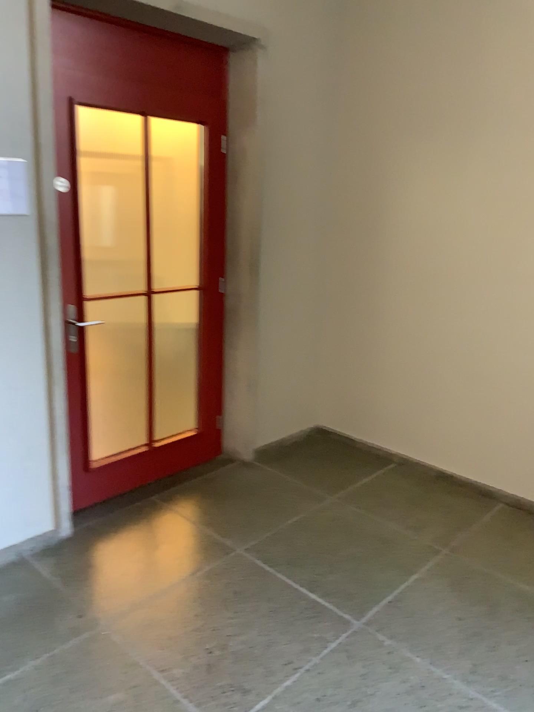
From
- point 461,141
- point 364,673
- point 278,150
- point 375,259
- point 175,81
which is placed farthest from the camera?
point 375,259

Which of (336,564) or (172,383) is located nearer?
(336,564)

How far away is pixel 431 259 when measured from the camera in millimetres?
3422

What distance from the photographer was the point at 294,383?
13.0 ft

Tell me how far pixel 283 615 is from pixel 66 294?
1703 mm

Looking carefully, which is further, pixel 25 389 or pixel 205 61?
pixel 205 61

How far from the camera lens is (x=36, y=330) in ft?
8.28

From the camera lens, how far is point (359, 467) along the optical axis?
367 cm

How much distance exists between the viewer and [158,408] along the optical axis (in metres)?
3.36

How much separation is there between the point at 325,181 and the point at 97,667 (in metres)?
2.93

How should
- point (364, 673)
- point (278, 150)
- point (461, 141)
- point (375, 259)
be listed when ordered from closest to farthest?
point (364, 673) → point (461, 141) → point (278, 150) → point (375, 259)

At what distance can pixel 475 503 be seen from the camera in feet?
10.7

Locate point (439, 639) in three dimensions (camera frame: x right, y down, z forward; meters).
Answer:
(0.66, 1.11, 2.25)

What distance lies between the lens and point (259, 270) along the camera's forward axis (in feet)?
11.5

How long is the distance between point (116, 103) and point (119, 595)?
2178 mm

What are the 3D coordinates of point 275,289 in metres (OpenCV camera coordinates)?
(0.06, -0.36, 3.64)

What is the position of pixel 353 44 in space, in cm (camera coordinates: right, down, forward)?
(52, -181, 353)

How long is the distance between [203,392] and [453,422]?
149 centimetres

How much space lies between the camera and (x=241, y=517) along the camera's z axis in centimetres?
305

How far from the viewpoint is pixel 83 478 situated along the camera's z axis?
3.06 meters

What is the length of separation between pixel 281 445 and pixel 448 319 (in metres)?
1.35

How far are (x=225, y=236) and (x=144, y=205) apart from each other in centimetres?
58

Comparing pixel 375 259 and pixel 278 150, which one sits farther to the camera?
pixel 375 259
